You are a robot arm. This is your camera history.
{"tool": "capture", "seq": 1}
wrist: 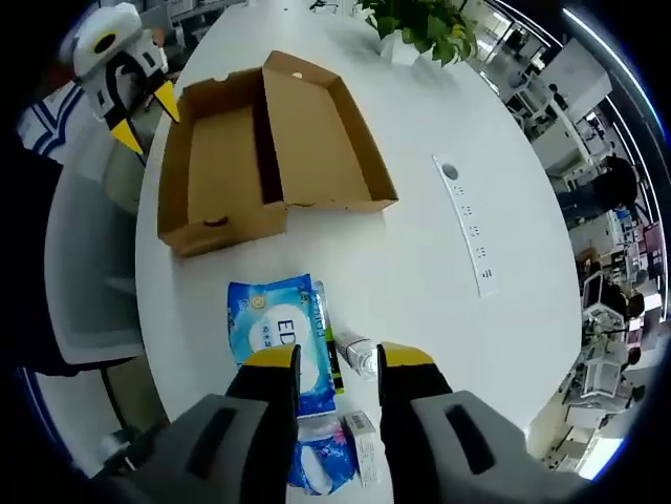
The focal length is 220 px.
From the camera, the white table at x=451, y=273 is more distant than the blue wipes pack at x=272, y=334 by 9.7 cm.
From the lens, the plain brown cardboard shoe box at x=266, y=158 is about 32.6 cm away.
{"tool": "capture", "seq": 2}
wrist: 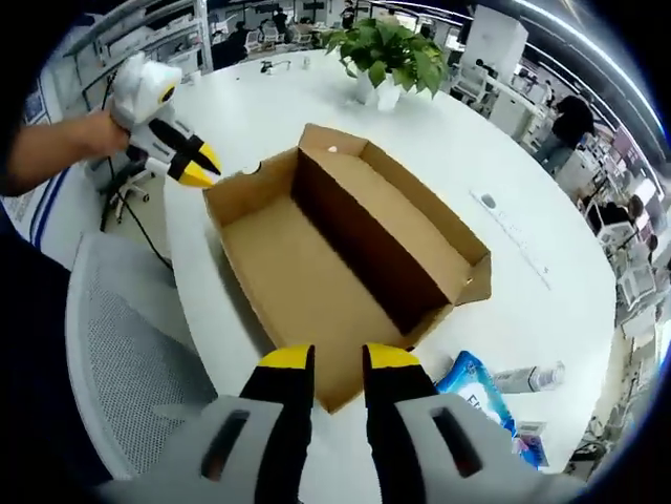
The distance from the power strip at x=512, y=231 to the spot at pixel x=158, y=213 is 199.4 cm.
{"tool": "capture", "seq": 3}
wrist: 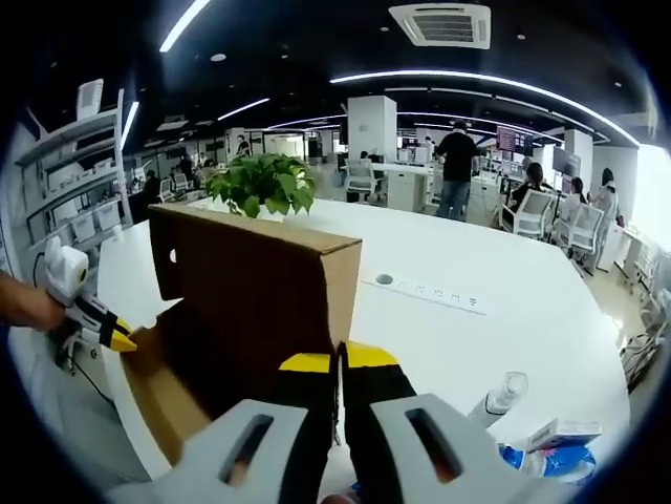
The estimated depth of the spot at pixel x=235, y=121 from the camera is 537.6 cm.
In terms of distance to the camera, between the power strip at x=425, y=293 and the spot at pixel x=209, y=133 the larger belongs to the spot at pixel x=209, y=133.
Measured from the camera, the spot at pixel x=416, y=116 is 510.6 cm away.
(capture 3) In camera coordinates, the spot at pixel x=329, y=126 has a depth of 537.3 cm.
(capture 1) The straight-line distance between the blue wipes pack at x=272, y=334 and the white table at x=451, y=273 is 28.8 cm.
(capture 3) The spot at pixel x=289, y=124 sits 544.7 cm from the camera.
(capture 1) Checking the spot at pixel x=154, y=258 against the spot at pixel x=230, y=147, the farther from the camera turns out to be the spot at pixel x=230, y=147.
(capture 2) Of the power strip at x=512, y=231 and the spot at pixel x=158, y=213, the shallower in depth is the power strip at x=512, y=231.
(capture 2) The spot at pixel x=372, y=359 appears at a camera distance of 8.7 cm.
